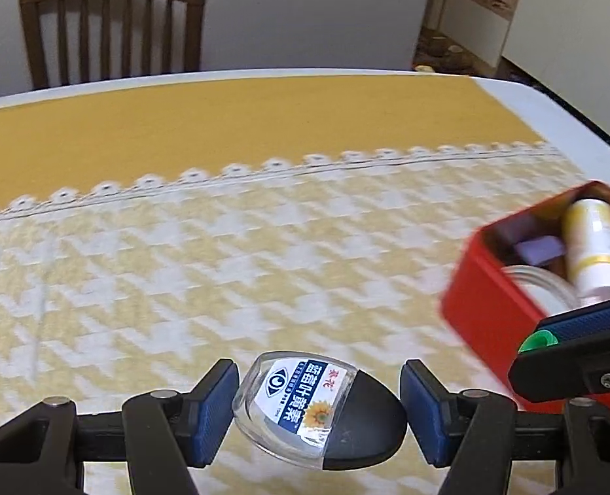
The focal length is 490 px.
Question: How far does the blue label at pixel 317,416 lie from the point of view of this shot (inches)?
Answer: approx. 5.5 in

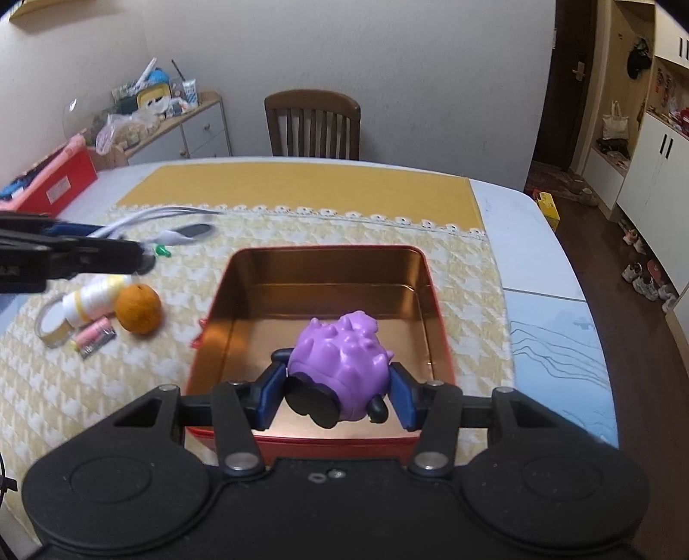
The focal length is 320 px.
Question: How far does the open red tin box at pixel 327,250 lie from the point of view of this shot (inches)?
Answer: approx. 11.9 in

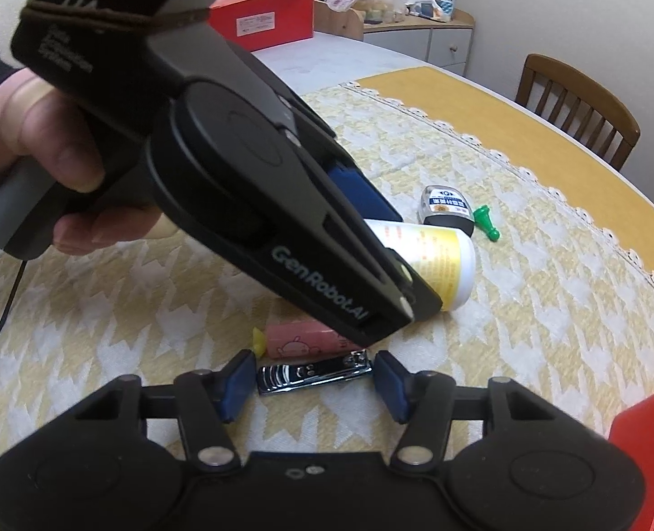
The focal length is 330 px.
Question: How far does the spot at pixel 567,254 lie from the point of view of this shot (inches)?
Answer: approx. 8.7 in

